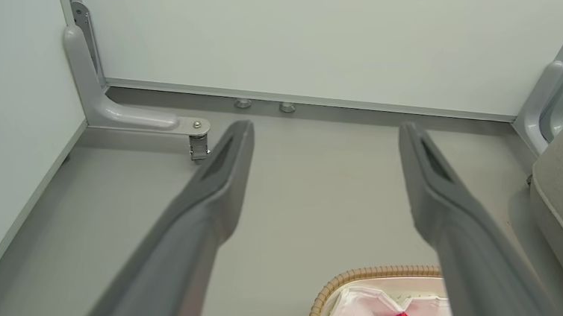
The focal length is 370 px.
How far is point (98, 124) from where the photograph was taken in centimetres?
66.1

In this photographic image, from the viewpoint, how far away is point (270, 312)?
0.543 m

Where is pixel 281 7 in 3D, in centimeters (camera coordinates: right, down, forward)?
(0.0, -27.8, 64.2)

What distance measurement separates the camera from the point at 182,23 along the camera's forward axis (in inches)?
26.24

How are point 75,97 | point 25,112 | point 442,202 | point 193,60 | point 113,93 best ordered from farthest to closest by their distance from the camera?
point 113,93
point 193,60
point 75,97
point 25,112
point 442,202

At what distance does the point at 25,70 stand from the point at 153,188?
0.917ft

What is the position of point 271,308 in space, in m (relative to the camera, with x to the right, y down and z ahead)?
(-0.013, 0.213, 0.547)

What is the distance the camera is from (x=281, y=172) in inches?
28.75

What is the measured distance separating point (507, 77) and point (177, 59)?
70.6cm

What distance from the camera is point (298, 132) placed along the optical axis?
2.687 ft

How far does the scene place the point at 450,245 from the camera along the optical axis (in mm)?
73

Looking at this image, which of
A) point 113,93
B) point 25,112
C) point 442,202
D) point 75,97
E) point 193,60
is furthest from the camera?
point 113,93

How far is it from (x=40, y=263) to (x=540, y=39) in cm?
97.5

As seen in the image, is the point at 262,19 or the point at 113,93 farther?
the point at 113,93

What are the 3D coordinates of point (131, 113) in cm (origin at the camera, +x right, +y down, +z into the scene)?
(-26.6, -8.1, 66.5)

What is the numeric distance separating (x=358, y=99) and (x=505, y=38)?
1.074ft

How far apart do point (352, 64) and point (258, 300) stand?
46.8cm

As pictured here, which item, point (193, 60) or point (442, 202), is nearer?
point (442, 202)

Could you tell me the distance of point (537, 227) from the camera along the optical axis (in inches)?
26.72

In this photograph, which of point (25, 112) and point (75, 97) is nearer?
point (25, 112)

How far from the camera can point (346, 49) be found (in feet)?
2.305

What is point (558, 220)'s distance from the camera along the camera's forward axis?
554mm

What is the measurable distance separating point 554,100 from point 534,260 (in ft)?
1.307
